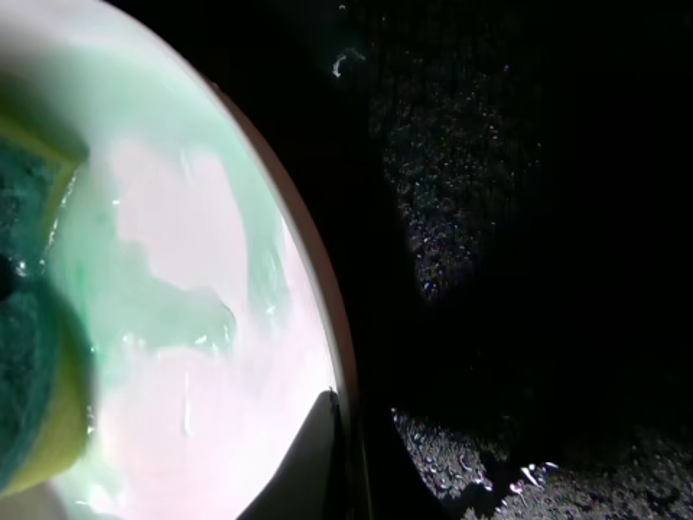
[request] Straight-line distance, the surface at 12,262 to the surface at 396,140? I need it in cm. Leave out the unit.
[reply] 12.2
[request] Estimate the distance from the camera to the surface at 45,48. I need it in cm. Leave out the unit.
[reply] 11.9
[request] Which is at a greater distance from the camera, the surface at 396,140 or the surface at 236,445?
[reply] surface at 236,445
[request] Is the surface at 208,298 nearer to the point the photo was taken from than the surface at 311,447? Answer yes or no.
[reply] No
